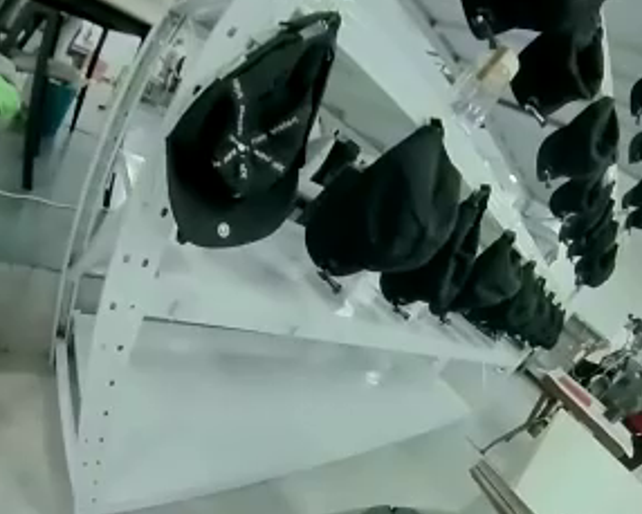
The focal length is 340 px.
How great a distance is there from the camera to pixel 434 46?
110.5cm

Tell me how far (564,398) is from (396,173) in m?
1.837

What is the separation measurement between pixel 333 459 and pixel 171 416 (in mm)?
529

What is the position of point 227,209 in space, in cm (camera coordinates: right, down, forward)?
(-9.9, -5.1, 37.3)

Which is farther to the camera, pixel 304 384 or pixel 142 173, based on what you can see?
pixel 304 384

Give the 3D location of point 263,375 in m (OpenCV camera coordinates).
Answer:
(-0.215, 0.415, 1.174)

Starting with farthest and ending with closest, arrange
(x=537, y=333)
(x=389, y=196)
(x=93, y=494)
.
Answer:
1. (x=537, y=333)
2. (x=93, y=494)
3. (x=389, y=196)

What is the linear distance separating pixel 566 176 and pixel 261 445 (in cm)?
108.1

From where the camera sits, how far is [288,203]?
410 mm

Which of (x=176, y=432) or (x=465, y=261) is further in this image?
(x=176, y=432)

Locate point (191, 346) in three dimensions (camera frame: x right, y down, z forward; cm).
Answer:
(-43.7, 28.3, 110.4)

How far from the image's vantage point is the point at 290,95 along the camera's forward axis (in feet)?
1.106

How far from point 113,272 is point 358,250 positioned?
11.57 inches

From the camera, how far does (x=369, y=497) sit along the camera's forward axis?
96.8 cm

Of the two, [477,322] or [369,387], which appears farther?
[369,387]

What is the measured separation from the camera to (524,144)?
1.321m

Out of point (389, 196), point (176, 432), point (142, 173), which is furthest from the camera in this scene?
point (176, 432)

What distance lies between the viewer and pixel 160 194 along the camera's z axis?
0.348 meters

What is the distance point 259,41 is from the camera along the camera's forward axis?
0.312 m

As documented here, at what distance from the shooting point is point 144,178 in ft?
1.093

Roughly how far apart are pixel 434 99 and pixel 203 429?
90.9 cm

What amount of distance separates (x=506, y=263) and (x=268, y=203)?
0.559m

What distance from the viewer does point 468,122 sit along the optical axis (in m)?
0.528
